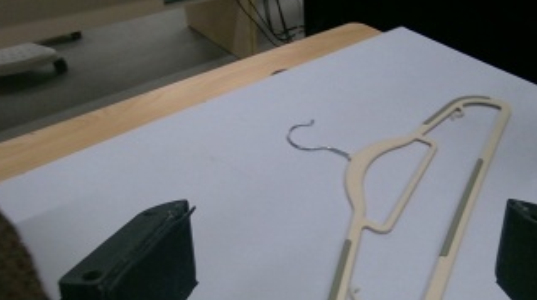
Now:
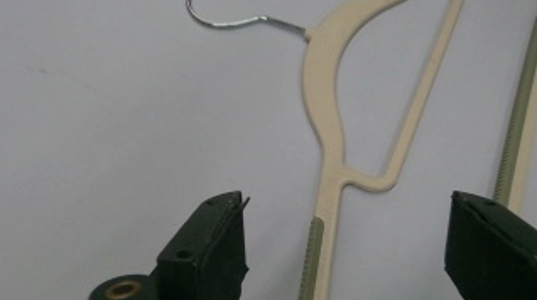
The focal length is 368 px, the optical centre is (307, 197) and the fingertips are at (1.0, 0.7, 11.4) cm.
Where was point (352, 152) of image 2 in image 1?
[369, 212]
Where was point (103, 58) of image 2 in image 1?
[242, 156]
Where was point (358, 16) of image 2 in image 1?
[379, 150]
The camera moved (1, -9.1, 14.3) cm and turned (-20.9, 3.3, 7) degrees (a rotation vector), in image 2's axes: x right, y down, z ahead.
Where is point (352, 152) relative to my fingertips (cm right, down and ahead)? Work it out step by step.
Match in image 1: (369, 212)
Lens distortion: small
Without the rotation = (369, 212) rotated by (20.9, -3.3, -7) degrees = (343, 67)
Disparity in y = 67 - 152 = -85 px
Pixels from centre = 67 - 197 = -130 px
Depth = (focal length * move down - pixels from centre * move ahead) / disparity = (368 * (-9.1) - (-130) * 14.3) / (-85) = (-3348.8 - (-1859)) / (-85) = -1489.8 / (-85) = 17.5 cm
Right of the camera = (x - centre x) * depth / focal length = (352 - 307) * 17.5 / 368 = 2.1 cm
Down from the camera = (y - centre y) * depth / focal length = (152 - 197) * 17.5 / 368 = -2.1 cm
Offset = (right, down, depth) - fingertips = (2.1, -2.1, 17.5) - (1.0, 0.7, 11.4) = (1.1, -2.8, 6.1) cm
Is that point where the fingertips would close? no
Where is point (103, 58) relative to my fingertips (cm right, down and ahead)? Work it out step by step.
Match in image 1: (242, 156)
Lens distortion: small
Without the rotation = (242, 156) rotated by (20.9, -3.3, -7) degrees = (197, 17)
Disparity in x = 197 - 103 = 94 px
Pixels from centre = 197 - 307 = -110 px
Depth = (focal length * move right - pixels from centre * move ahead) / disparity = (368 * 1 - (-110) * 14.3) / 94 = (368 - (-1573)) / 94 = 1941 / 94 = 20.6 cm
Right of the camera: about -11.6 cm
Down from the camera: about -7.9 cm
Offset = (right, down, depth) - fingertips = (-11.6, -7.9, 20.6) - (1.0, 0.7, 11.4) = (-12.6, -8.6, 9.2) cm
Is that point where the fingertips would close? no
